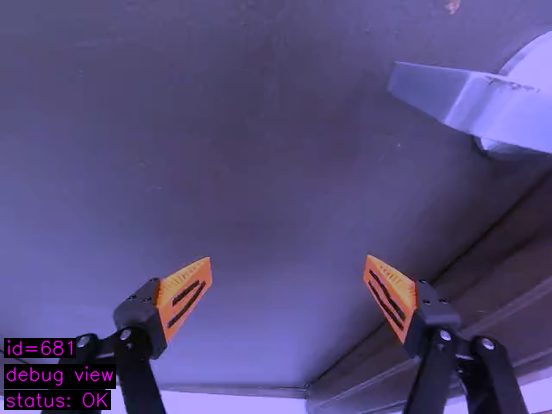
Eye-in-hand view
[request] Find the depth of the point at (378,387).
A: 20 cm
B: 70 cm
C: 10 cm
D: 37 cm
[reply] D
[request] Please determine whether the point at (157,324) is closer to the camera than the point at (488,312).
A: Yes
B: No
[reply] A
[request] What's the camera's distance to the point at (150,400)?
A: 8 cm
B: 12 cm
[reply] A
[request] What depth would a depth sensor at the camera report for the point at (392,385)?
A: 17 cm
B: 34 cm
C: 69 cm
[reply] B
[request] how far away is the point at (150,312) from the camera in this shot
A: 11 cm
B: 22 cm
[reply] A
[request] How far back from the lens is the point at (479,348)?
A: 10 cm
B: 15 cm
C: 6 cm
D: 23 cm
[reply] A
